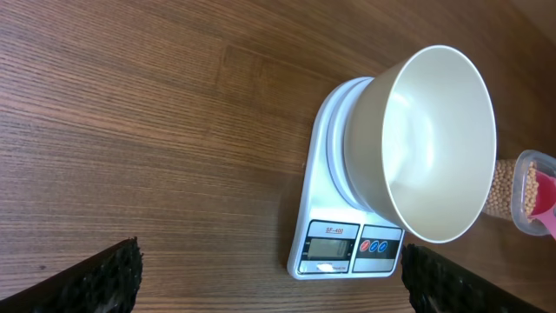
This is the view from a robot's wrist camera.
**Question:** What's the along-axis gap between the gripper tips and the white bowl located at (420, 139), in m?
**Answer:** The white bowl located at (420, 139) is 0.222 m ahead.

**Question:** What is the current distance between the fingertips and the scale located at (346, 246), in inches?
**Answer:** Roughly 8.8 in.

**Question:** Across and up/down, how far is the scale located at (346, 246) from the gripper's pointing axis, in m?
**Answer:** To center the scale located at (346, 246) on the tool axis, the gripper moves 0.072 m to the right and 0.143 m down.

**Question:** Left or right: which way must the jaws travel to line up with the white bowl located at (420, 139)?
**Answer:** Easy: right.

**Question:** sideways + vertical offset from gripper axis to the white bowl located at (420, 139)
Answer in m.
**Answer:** The in-plane displacement from the gripper axis to the white bowl located at (420, 139) amounts to 0.160 m to the right and 0.049 m down.

